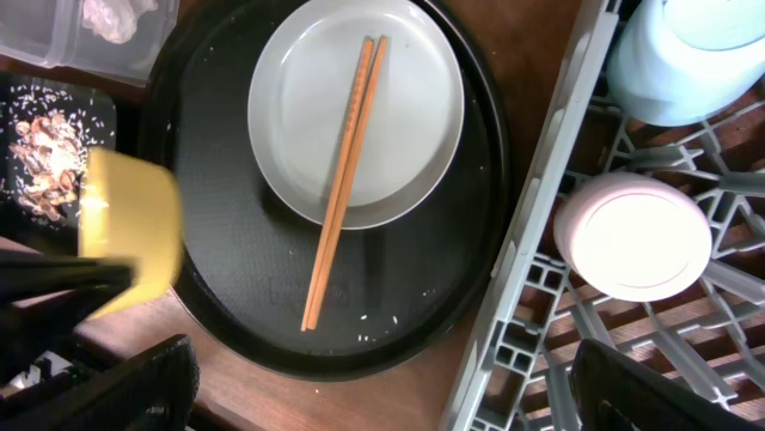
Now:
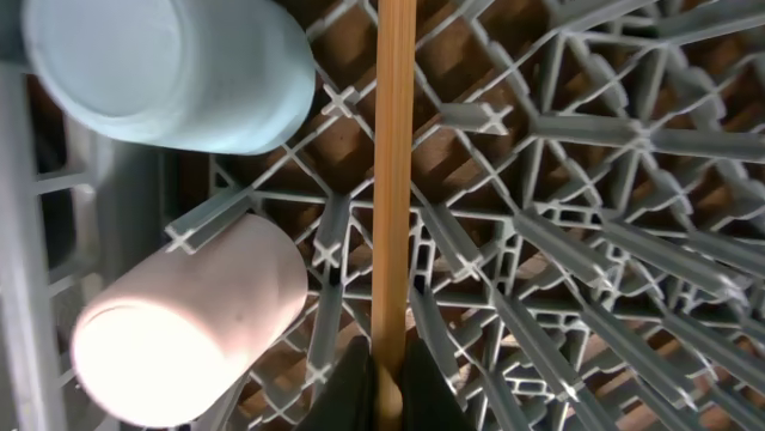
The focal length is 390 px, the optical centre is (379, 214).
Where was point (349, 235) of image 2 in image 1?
[732, 213]
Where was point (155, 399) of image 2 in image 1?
[640, 273]
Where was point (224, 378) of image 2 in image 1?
[697, 274]
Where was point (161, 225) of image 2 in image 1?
hidden
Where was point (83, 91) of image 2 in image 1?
[683, 34]
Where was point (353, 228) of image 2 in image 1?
[737, 208]
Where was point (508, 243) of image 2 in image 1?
out of view
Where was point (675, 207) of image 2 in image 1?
out of view
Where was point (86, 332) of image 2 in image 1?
[603, 209]
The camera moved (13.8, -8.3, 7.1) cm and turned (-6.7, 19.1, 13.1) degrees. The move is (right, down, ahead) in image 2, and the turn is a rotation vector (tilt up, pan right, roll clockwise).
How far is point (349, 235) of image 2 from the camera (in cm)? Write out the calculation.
Match in image 1: (732, 213)
Lens distortion: small
Corrected for the turn = (732, 213) rotated by (6.7, -19.1, -13.1) degrees = (537, 119)
Parallax in x = 537 − 349 = 188 px
Pixels from centre = 537 − 379 = 158 px
Depth = (focal length × move right − pixels from centre × move ahead) / parallax = (390 × 13.8 − 158 × 7.1) / 188 = (5382 − 1121.8) / 188 = 4260.2 / 188 = 22.7 cm
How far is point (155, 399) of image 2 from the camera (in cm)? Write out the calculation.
Match in image 1: (640, 273)
Lens distortion: small
Corrected for the turn = (640, 273) rotated by (6.7, -19.1, -13.1) degrees = (482, 184)
Parallax in x = 482 − 155 = 327 px
Pixels from centre = 482 − 379 = 103 px
Depth = (focal length × move right − pixels from centre × move ahead) / parallax = (390 × 13.8 − 103 × 7.1) / 327 = (5382 − 731.3) / 327 = 4650.7 / 327 = 14.2 cm
